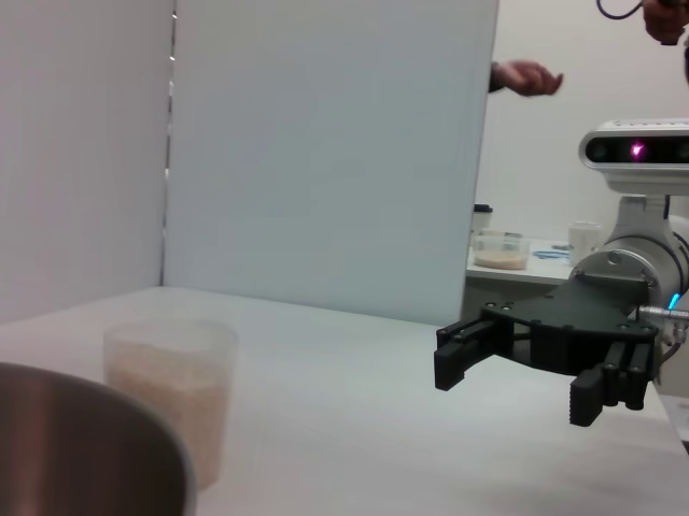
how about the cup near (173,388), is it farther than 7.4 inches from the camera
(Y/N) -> Y.
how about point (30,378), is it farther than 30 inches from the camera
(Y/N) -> N.
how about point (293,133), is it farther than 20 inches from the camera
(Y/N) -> Y.
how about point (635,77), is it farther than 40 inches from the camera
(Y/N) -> Y.
